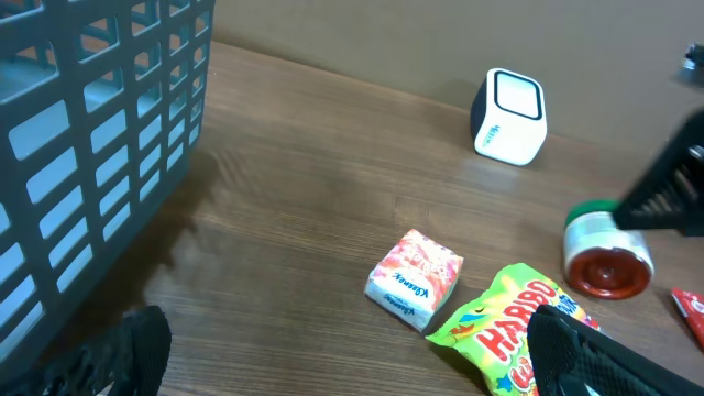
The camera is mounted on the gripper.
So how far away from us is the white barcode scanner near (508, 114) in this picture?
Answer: About 47.1 cm
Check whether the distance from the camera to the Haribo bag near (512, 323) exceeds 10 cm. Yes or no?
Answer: Yes
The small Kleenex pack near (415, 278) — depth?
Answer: About 26.8 cm
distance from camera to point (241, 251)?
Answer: About 28.2 cm
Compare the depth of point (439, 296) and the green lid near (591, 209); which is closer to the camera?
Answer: Point (439, 296)
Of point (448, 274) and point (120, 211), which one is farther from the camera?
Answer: Point (448, 274)
